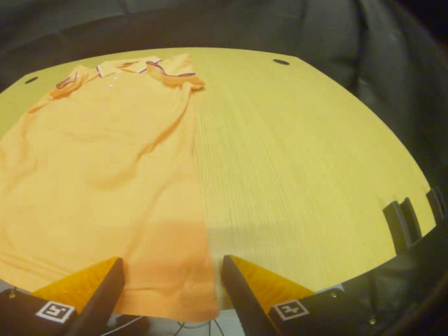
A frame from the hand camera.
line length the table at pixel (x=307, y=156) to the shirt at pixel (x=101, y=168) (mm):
251
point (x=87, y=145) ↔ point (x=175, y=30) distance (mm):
631
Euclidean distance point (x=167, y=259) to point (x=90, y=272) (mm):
63
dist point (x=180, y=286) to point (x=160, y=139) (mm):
186
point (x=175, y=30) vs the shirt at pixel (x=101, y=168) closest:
shirt at pixel (x=101, y=168)
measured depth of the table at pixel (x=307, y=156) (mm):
255
